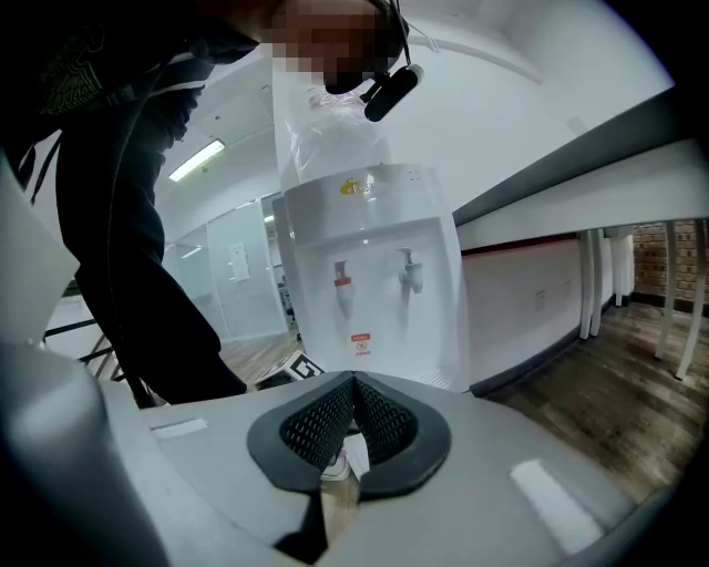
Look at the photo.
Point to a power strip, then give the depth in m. I don't see any power strip in this image.
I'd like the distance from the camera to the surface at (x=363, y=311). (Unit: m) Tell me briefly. Looks like 0.285 meters.
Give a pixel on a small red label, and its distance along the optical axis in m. (x=361, y=347), 0.299 meters
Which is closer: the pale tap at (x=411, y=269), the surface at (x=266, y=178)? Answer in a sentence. The closer one is the pale tap at (x=411, y=269).
